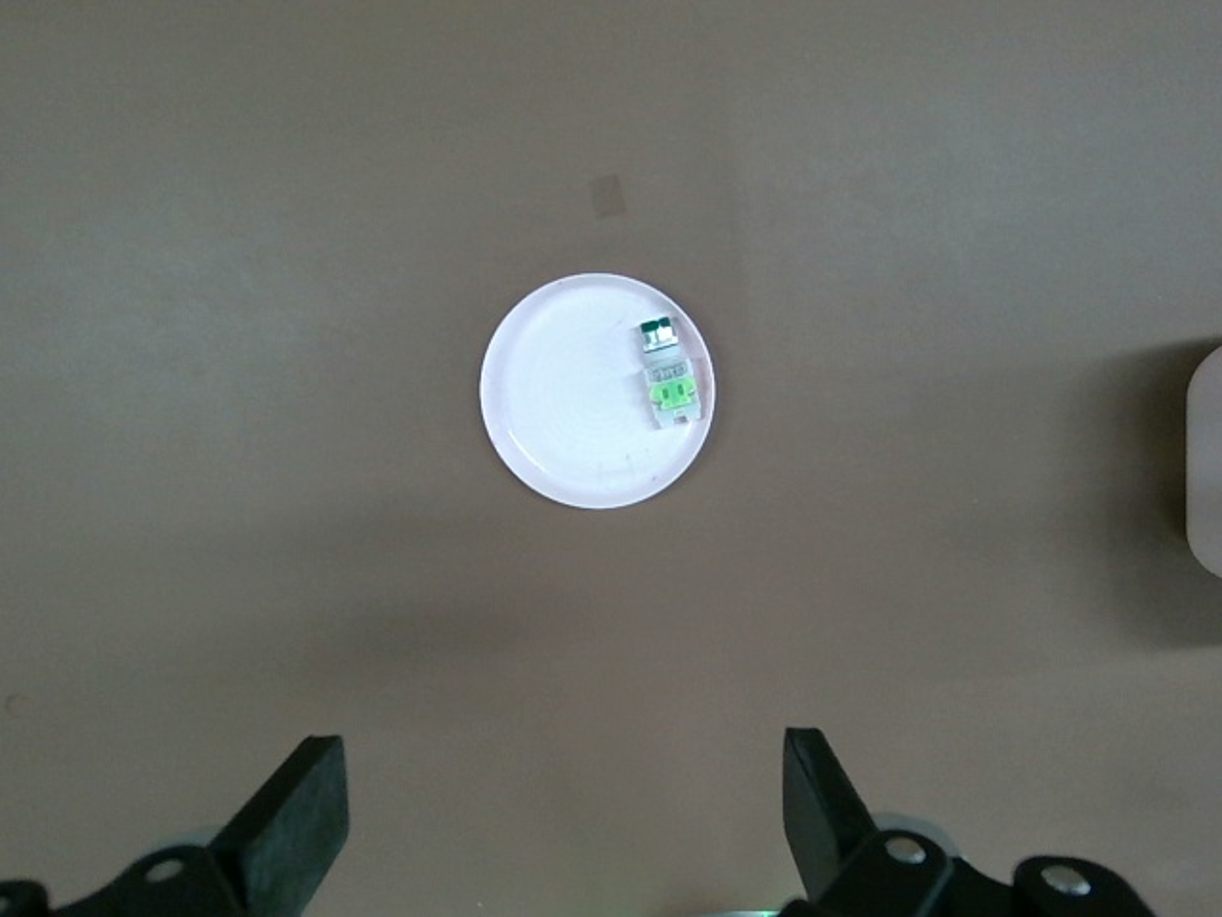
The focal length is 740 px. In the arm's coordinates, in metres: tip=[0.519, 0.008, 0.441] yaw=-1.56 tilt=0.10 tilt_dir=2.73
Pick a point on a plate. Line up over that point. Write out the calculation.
Plate: pixel (569, 425)
Going straight down, the gripper lands at: (627, 445)
Gap right in the picture ≈ -0.046 m
Gap up in the picture ≈ 0.016 m
Picture right, in the arm's axes = (cos(yaw), sin(yaw)) = (cos(-1.56), sin(-1.56)) = (0.011, -1.000)
Picture up, in the arm's axes = (-sin(yaw), cos(yaw)) = (1.000, 0.011)
Move = gap right * picture right + gap up * picture up = -0.046 * (0.011, -1.000) + 0.016 * (1.000, 0.011) = (0.015, 0.046) m
Target = tip + move = (0.519, 0.008) + (0.015, 0.046) = (0.534, 0.054) m
Length of the move = sqrt(0.015^2 + 0.046^2) = 0.048 m
Lined up to begin with (within 0.02 m)? 0.048 >= 0.02, so no
